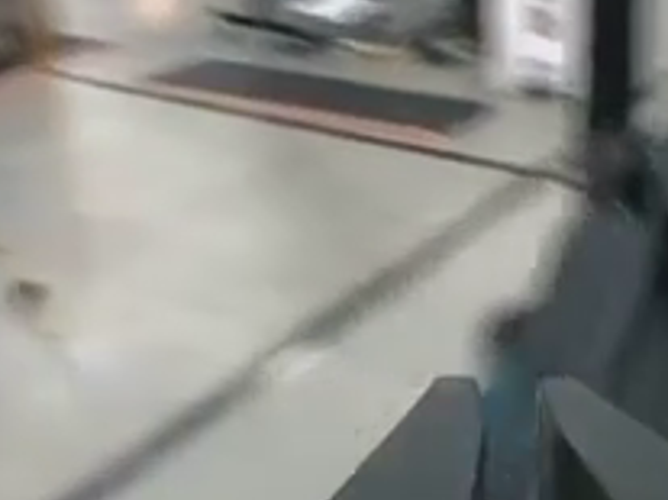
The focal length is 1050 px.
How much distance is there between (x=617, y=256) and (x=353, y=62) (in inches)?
164.68

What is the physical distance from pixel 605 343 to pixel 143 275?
100.46 inches

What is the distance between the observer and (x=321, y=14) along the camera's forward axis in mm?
4523

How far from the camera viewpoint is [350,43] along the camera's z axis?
4.568 m

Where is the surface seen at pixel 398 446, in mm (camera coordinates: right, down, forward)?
(6, 16, 87)

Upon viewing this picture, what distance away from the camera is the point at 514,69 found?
12.794 feet

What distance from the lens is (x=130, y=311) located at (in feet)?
8.300

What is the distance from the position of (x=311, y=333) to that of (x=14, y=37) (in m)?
2.795

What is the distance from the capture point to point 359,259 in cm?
273.3

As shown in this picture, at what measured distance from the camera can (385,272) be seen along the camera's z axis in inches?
104.23

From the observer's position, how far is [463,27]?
14.696 ft

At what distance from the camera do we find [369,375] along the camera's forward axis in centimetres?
221.9

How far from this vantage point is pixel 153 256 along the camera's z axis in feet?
9.211

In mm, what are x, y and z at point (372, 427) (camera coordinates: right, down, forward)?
(80, 345, 2045)

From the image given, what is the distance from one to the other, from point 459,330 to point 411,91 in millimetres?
1768

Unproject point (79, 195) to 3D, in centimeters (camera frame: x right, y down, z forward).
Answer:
(-75.5, -16.5, 319.8)

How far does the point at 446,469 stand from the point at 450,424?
11mm
